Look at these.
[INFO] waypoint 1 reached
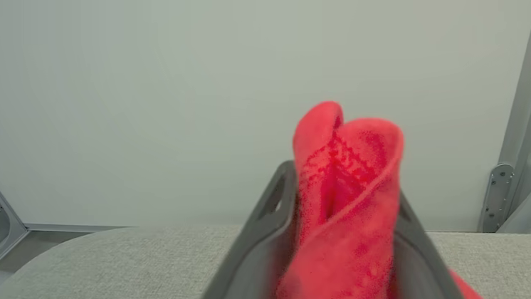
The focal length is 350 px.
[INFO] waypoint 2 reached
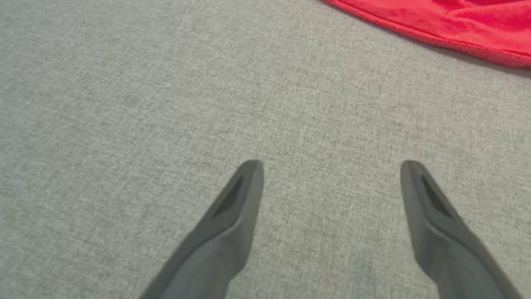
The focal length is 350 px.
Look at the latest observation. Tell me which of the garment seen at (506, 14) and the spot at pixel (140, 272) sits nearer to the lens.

spot at pixel (140, 272)

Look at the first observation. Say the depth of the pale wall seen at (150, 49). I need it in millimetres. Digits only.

548

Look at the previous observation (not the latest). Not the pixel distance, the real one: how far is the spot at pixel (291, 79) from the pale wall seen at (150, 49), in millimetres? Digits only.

214

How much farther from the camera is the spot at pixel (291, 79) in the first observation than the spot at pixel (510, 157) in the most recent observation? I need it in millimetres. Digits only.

356

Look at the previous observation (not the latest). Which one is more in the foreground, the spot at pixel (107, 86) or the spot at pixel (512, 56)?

spot at pixel (512, 56)

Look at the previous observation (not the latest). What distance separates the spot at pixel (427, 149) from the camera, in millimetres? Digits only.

516

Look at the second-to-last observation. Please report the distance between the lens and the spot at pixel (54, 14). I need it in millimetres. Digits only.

557

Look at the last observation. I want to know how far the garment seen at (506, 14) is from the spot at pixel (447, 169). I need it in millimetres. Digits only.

143

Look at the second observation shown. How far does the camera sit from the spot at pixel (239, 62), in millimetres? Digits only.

199

